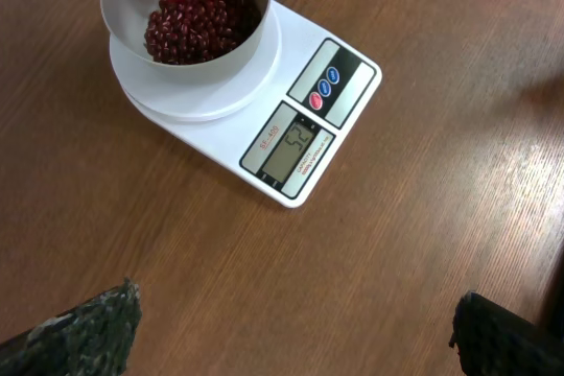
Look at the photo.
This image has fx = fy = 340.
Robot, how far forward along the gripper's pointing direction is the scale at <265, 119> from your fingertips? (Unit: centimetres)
Looks like 21.2 cm.
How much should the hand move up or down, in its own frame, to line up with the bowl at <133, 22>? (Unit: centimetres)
It's 7.3 cm up in the gripper's frame.
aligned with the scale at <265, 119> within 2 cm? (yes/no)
no
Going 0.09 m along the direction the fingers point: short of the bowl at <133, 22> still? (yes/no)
yes
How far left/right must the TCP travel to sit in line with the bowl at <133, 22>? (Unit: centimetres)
For the bowl at <133, 22>: 13.2 cm left.
